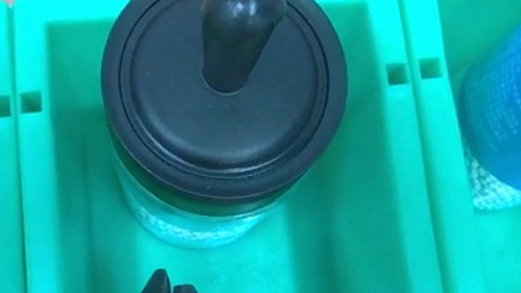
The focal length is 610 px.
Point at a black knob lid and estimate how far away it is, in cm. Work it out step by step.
Location: (245, 4)
Opposite edges: (203, 8), (265, 44)
Apparent size = √((265 − 203)² + (44 − 8)²) = 72 px
True size ≈ 1.4 cm
Distance from the camera = focal length × true size / apparent size = 610 × 1.4 / 72 = 11.9 cm
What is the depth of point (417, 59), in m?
0.184
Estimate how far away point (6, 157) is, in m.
0.179
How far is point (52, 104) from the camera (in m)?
0.186
